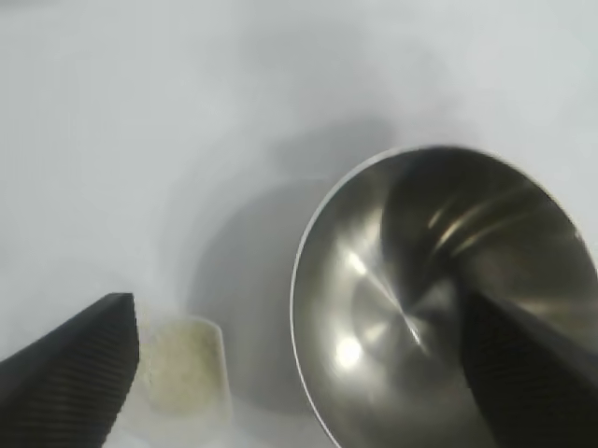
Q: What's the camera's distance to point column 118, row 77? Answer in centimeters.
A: I'd say 37.5 cm.
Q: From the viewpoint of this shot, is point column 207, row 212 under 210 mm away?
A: no
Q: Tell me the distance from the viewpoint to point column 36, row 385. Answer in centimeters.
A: The depth is 8.0 cm.
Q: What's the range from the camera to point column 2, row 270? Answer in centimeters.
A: Estimated at 33.9 cm.
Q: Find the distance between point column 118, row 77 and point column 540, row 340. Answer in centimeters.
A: roughly 36.3 cm
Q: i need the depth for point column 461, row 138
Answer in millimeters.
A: Somewhere near 424 mm.
